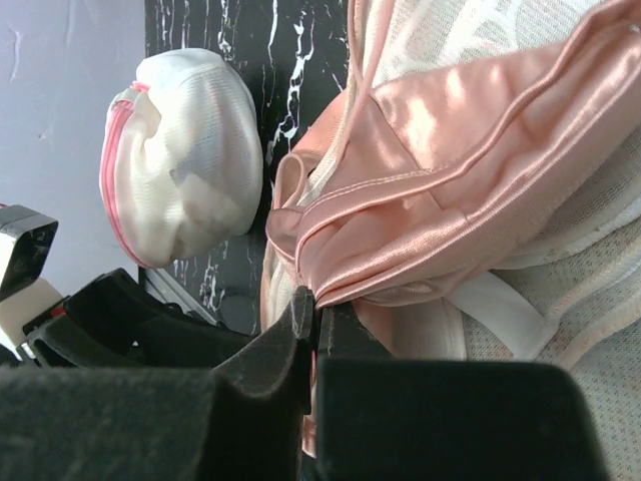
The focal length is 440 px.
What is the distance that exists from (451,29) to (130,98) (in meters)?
0.250

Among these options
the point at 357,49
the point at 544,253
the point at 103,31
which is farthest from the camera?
the point at 103,31

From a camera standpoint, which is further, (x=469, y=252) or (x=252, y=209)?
(x=252, y=209)

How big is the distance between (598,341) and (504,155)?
0.081 metres

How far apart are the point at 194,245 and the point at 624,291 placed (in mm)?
283

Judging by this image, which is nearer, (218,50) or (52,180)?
(218,50)

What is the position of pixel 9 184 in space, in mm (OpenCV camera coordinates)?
(-397, -71, 574)

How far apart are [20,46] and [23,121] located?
0.088 metres

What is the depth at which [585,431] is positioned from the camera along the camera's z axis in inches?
1.16

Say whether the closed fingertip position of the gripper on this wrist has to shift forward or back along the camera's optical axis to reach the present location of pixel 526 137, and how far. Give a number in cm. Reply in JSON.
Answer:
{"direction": "back", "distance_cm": 1.8}

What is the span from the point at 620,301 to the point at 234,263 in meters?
0.341

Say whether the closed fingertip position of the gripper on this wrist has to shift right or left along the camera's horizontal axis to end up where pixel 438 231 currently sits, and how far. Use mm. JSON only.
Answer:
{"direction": "right", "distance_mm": 35}

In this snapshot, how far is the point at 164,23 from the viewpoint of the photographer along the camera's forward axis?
1.741ft

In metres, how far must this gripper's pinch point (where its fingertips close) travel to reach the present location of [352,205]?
0.033

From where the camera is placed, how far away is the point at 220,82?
0.323m

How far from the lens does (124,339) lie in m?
0.290

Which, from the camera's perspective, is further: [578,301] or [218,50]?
[218,50]

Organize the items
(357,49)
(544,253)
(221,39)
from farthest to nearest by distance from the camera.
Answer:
(221,39) > (357,49) > (544,253)

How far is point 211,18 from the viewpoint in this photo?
423mm

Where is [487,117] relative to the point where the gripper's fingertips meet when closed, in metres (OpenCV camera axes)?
(0.060, -0.064, 0.006)

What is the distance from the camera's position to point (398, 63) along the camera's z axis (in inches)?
8.12

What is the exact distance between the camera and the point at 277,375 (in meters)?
0.074

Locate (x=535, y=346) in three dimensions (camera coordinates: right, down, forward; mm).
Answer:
(85, 42, 166)

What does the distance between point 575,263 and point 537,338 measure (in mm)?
34

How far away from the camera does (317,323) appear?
0.356 ft

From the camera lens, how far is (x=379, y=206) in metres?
0.152

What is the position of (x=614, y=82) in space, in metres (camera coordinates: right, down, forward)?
(0.080, -0.043, 0.113)
